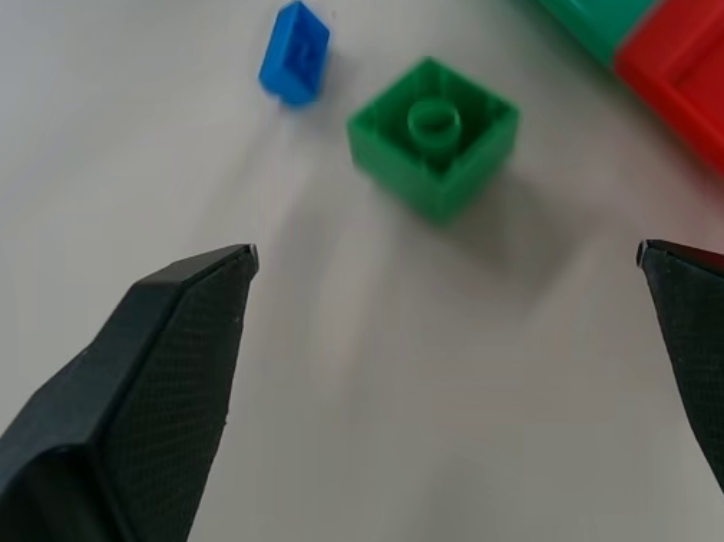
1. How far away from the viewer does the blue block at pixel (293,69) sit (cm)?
Around 17.1 cm.
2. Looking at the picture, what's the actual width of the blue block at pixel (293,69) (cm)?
Around 1.9 cm.
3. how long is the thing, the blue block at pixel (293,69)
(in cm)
Around 3.1 cm.
